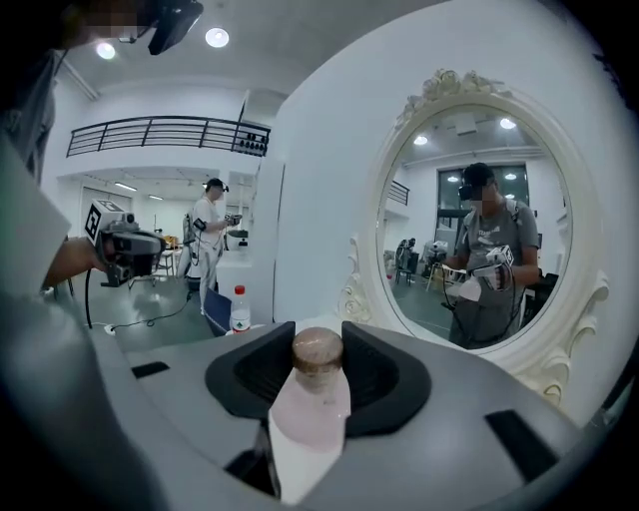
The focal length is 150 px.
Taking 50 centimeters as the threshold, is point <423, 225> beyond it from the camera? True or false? False.
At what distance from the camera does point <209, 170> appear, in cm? Around 261.4 centimeters.
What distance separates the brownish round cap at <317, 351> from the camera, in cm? Around 9.4 centimeters.
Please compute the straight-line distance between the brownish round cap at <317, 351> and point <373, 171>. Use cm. Around 46.9 centimeters.
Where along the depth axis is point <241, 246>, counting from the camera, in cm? Around 252.8 centimeters.
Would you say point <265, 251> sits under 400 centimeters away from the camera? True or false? True.
